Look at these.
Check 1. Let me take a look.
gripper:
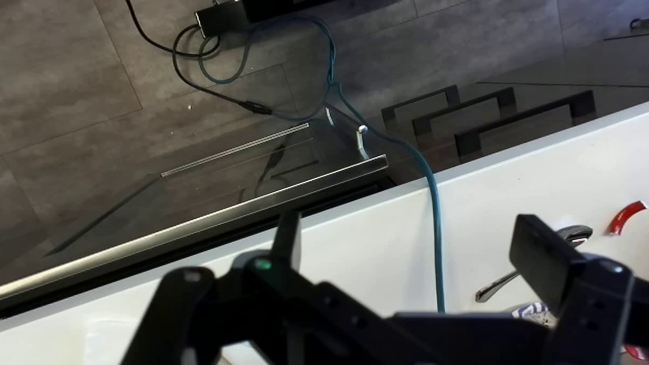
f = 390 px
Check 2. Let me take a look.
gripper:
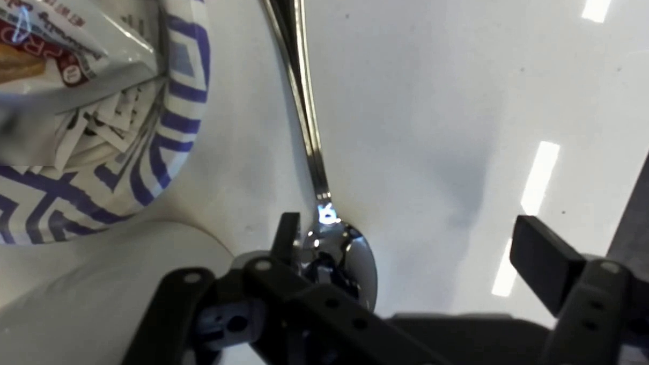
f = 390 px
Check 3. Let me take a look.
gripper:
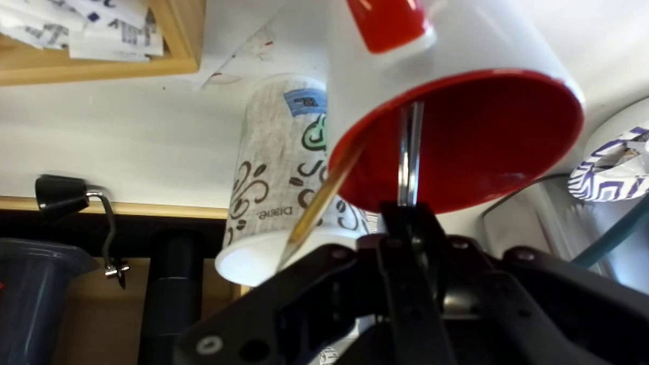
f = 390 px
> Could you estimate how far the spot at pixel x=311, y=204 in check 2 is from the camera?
0.180 metres.
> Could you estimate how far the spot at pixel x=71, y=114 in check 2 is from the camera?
0.163 metres.
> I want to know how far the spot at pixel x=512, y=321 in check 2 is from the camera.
0.094 metres.
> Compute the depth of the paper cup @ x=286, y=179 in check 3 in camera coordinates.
0.196 metres.
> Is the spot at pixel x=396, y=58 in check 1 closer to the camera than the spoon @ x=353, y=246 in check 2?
No.
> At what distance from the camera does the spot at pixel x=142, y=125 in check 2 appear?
0.165 metres.
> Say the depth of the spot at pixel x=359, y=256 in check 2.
0.179 metres.
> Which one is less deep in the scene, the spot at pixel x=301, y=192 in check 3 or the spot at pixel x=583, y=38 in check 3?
The spot at pixel x=301, y=192 in check 3.
